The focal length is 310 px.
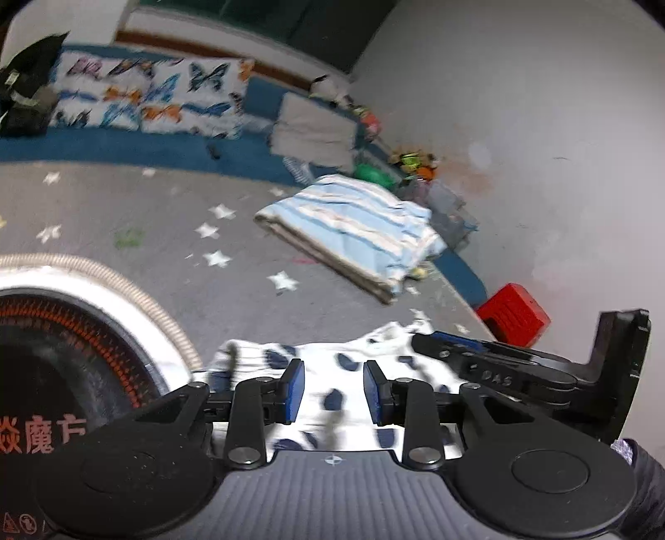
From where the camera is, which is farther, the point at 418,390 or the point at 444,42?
the point at 444,42

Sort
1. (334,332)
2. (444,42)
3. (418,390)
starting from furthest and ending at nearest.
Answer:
1. (444,42)
2. (334,332)
3. (418,390)

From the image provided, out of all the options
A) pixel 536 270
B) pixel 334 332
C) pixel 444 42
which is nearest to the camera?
pixel 334 332

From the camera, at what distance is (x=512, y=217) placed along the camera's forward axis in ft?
5.10

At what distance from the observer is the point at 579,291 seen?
1.27 meters

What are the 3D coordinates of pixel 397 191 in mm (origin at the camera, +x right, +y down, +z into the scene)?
(395, -638, 1870)

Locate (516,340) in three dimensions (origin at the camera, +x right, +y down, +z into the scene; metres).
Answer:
(0.841, 0.223, 1.259)

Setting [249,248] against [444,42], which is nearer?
[249,248]

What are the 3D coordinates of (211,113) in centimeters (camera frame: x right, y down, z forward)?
(-66.4, -96.3, 137.4)

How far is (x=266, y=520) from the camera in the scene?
4.2 cm

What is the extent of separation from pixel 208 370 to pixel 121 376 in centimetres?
6.4

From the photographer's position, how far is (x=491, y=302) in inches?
53.23

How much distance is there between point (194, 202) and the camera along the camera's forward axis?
34.0 centimetres

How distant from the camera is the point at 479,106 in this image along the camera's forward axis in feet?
5.32

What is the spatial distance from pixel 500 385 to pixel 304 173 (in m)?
1.64

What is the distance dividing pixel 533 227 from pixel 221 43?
2.42 metres

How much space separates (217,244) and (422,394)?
0.897 feet

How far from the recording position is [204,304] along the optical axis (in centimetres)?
24.4

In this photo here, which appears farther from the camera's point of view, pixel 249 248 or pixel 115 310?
pixel 249 248

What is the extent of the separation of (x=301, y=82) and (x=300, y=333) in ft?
7.69

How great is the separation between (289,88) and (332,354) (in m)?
2.09

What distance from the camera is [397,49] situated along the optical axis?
80.55 inches

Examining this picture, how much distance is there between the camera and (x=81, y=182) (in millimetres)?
256
